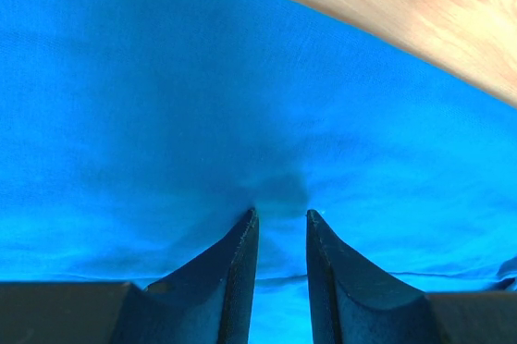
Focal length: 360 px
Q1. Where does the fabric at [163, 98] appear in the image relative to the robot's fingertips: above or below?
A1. above

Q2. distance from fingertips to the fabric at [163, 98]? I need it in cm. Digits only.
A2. 6.7

